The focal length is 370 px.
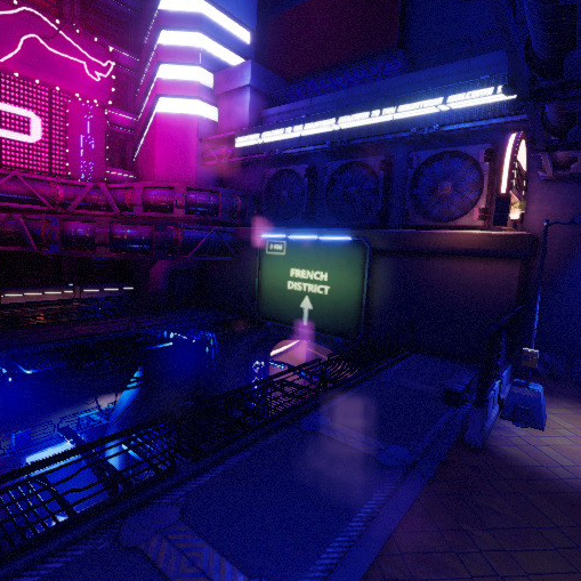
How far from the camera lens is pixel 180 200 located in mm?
23204

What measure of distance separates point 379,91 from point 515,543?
22851mm

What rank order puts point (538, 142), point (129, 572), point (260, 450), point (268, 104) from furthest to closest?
point (268, 104)
point (538, 142)
point (260, 450)
point (129, 572)

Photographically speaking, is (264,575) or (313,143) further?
(313,143)

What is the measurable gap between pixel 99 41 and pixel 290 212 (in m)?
18.8

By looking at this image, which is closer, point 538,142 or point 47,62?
point 538,142

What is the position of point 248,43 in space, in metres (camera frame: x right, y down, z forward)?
(-3.74, -21.69, 31.22)

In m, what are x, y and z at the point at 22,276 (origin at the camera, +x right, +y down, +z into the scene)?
(-19.31, -1.02, 25.58)

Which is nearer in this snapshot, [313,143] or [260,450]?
[260,450]

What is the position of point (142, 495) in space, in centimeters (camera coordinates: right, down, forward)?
(-271, 372, 668)

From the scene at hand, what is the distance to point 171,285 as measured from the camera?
26283 mm

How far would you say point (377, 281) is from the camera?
63.8 feet

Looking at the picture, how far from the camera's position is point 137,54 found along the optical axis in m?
29.5

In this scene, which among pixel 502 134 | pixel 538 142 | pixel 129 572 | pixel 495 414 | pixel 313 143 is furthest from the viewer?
pixel 313 143

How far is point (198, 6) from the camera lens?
2756 centimetres

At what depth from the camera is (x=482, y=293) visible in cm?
1652

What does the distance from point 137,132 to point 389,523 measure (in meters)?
32.2

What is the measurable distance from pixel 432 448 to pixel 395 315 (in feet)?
34.2

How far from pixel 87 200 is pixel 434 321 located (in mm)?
23654

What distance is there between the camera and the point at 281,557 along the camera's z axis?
228 inches

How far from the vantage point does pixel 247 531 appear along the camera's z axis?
20.5ft

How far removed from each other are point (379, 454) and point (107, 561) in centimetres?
585

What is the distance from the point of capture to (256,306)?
23.8 meters
